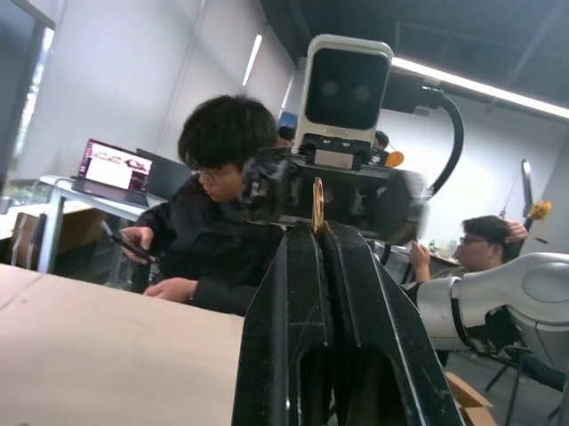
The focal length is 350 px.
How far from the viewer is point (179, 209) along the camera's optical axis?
3.070 feet

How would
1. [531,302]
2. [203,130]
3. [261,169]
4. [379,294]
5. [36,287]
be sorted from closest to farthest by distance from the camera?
[379,294] < [261,169] < [531,302] < [36,287] < [203,130]

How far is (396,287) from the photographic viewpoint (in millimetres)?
68

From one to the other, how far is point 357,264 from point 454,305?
1.001ft

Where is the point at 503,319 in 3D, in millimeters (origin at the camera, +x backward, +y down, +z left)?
(-306, 94, -187)

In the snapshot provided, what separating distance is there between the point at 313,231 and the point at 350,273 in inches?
0.95

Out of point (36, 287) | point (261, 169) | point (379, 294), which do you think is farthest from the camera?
point (36, 287)

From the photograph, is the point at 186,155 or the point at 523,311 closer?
the point at 523,311

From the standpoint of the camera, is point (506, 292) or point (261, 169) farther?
point (506, 292)

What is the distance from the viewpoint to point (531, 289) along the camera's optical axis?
0.942 feet

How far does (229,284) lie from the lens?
867 millimetres

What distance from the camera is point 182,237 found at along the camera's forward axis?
91.6cm

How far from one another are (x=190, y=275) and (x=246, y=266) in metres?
0.15

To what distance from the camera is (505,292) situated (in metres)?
0.30

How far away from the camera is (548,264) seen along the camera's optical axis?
0.29m

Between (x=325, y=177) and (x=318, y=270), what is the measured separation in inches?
4.58

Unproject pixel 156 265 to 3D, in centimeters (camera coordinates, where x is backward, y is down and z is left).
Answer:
(-94.6, 14.6, 34.4)

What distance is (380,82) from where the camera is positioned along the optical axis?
0.18 m

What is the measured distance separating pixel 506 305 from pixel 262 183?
26.1cm

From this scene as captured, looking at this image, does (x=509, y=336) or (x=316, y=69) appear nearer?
(x=316, y=69)

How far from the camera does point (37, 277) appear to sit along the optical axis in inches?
23.30

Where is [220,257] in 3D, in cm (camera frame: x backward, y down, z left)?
(-88.3, 11.6, 16.2)

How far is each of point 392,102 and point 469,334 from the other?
9.27 inches
